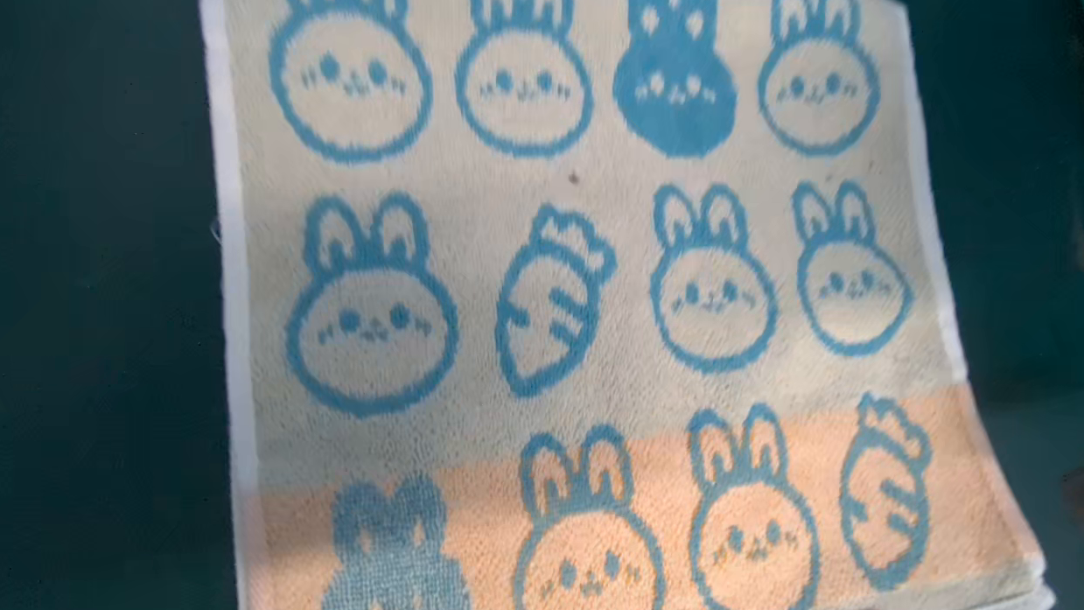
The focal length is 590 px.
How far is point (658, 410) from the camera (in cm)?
19.9
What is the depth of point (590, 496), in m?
0.19
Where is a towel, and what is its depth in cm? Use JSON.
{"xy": [611, 442], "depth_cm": 19.2}
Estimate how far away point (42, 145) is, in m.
0.17
